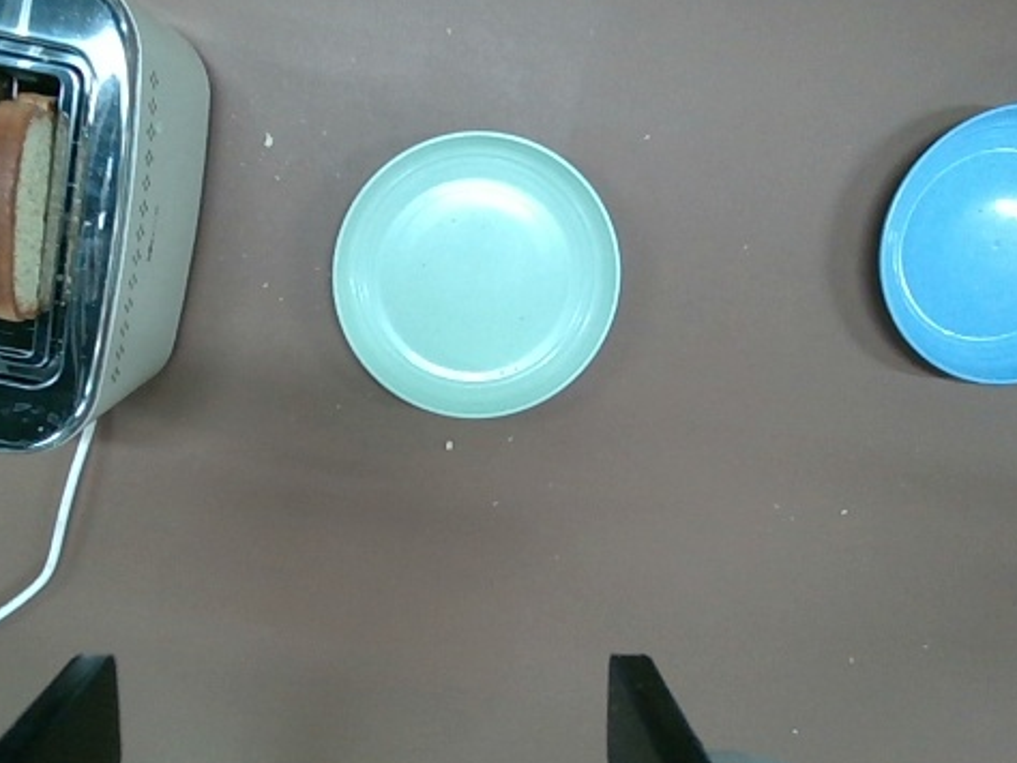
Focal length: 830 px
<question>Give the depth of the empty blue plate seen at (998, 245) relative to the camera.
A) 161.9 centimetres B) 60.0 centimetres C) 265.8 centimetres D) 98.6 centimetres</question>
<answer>B) 60.0 centimetres</answer>
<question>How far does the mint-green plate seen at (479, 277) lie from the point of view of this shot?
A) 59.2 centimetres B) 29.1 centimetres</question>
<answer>A) 59.2 centimetres</answer>
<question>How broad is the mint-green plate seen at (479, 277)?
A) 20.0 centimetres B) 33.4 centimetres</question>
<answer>A) 20.0 centimetres</answer>
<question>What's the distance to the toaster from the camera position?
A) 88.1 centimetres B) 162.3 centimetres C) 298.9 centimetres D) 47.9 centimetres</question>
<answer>D) 47.9 centimetres</answer>
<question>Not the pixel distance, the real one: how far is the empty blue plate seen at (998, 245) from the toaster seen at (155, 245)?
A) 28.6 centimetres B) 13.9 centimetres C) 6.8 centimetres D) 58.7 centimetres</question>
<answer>D) 58.7 centimetres</answer>
